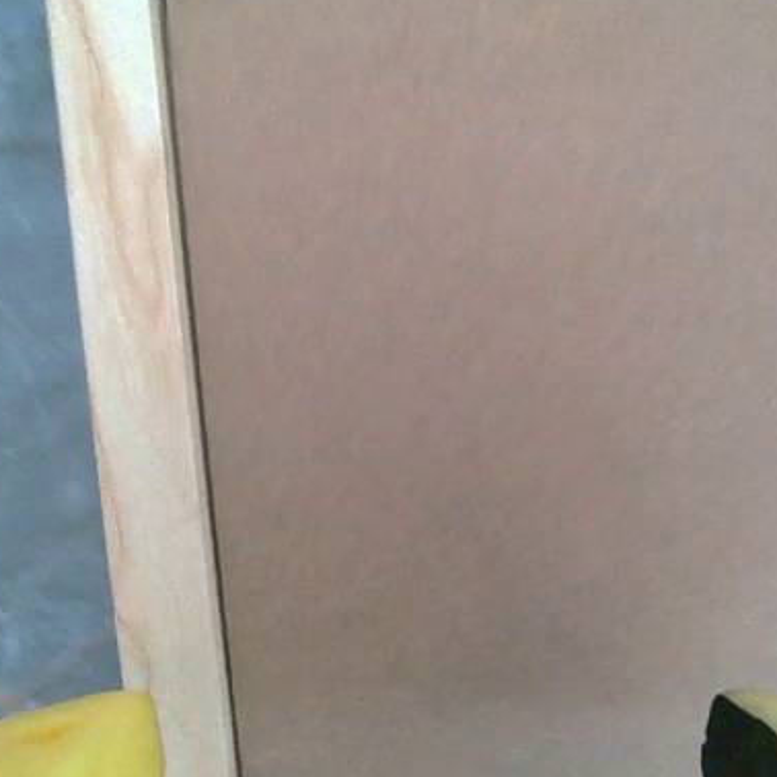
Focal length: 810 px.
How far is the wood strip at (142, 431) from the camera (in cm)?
13.1
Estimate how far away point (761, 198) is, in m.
0.130
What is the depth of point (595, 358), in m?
0.134
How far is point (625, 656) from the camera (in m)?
0.138
